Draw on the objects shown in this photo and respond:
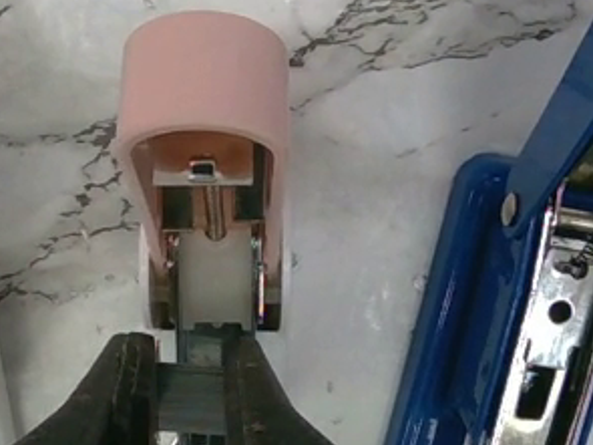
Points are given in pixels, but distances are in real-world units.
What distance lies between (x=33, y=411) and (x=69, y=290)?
0.093 ft

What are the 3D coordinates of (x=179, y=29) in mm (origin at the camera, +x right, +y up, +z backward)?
(-14, 23, -106)

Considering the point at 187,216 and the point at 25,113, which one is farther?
the point at 25,113

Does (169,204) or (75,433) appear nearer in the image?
(75,433)

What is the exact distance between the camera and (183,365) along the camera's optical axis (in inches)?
6.19

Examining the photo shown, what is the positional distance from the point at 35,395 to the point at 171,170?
91mm

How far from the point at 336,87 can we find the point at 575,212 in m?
0.050

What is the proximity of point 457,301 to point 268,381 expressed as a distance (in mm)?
65

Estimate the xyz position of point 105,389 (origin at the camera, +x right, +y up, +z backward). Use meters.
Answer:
(-0.025, -0.022, -0.113)

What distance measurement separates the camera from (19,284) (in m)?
0.176

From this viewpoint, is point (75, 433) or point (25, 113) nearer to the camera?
point (75, 433)

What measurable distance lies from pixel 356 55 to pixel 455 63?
1.9 centimetres

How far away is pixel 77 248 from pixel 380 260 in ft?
0.203

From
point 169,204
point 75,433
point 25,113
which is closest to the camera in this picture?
point 75,433

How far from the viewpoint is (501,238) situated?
6.37 inches

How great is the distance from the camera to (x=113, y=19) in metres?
0.166

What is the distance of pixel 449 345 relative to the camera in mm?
174

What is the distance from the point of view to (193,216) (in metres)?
0.147

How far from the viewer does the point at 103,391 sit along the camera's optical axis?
11.2 cm

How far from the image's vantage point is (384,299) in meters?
0.181

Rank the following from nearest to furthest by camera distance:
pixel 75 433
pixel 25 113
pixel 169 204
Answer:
pixel 75 433 < pixel 169 204 < pixel 25 113

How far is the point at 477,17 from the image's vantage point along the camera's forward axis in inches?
6.67

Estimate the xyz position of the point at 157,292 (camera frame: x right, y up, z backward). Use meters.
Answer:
(-0.025, -0.013, -0.154)
